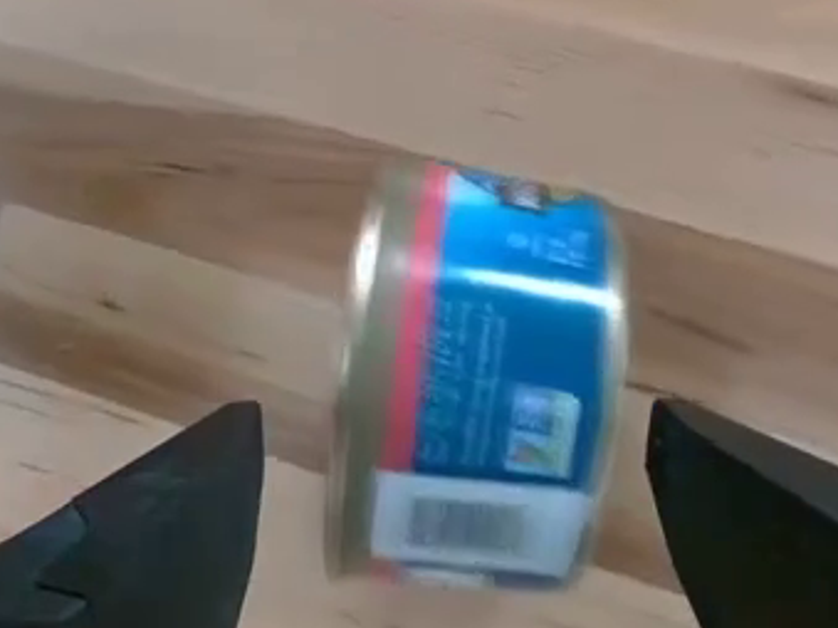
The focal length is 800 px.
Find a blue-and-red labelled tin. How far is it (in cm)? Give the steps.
Pixel: (488, 305)
Edge pixels: (462, 582), (502, 176)
Span in pixels = √((502 − 462)² + (582 − 176)²) = 408 px
Real span ≈ 6.8 cm
Distance = focal length × real span ÷ span in pixels = 800 × 6.8 ÷ 408 = 13.3 cm
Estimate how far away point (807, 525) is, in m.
0.07
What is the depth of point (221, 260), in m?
0.22
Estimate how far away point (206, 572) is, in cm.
8.1
